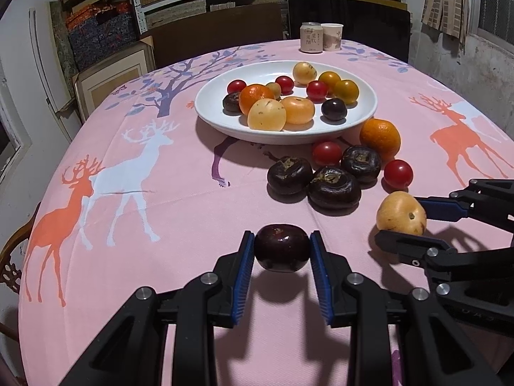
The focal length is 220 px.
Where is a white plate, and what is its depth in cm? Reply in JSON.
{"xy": [213, 106], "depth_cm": 29.3}
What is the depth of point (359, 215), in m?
0.181
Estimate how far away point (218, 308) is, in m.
0.065
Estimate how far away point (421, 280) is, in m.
0.134
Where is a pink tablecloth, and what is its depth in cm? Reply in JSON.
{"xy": [178, 206], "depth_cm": 19.6}
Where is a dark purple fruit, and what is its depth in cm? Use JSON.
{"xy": [282, 247], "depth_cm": 10.8}
